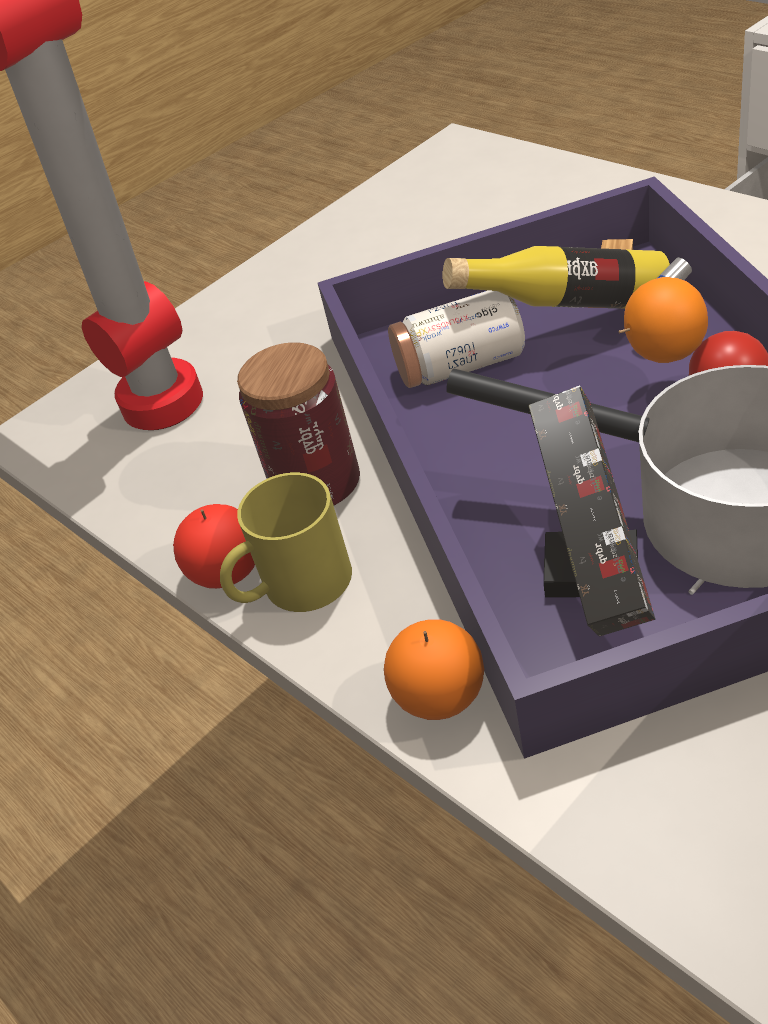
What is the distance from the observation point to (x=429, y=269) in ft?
3.902

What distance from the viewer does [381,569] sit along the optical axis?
95.8cm

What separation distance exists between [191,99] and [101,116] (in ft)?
1.039

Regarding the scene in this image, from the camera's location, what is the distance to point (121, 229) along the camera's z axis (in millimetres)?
1026

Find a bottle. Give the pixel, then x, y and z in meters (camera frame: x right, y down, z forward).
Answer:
(560,275), at (0.175, -0.235, 1.063)

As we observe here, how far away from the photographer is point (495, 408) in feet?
3.554

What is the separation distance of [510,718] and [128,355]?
554mm

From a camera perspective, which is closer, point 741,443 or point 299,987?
point 741,443

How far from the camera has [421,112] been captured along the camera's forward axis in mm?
3446

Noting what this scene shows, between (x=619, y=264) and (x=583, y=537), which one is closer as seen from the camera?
(x=583, y=537)

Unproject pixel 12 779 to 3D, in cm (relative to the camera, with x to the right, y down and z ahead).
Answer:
(-64.5, 46.4, 186.1)

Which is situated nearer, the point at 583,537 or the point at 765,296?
the point at 583,537

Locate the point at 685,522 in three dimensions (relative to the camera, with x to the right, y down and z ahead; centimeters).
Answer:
(23.7, 0.8, 84.2)

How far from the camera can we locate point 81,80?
10.188 ft

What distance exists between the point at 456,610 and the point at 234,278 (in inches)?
25.29

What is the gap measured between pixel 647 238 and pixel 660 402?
1.356 feet

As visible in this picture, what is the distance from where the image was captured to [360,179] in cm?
319.6

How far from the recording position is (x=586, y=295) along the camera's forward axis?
1.081 metres
